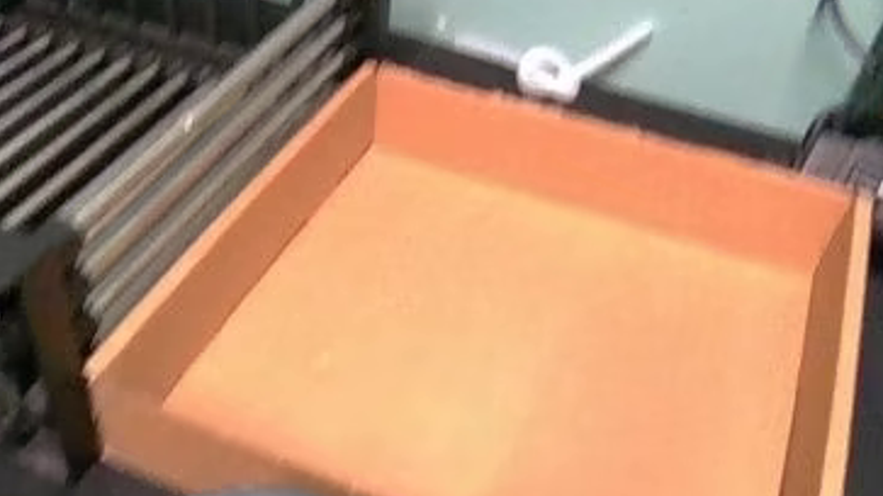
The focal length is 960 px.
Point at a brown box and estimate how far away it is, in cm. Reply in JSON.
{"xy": [546, 341], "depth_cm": 34.1}
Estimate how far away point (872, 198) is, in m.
0.349
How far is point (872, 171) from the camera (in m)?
0.358
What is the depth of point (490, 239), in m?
0.385
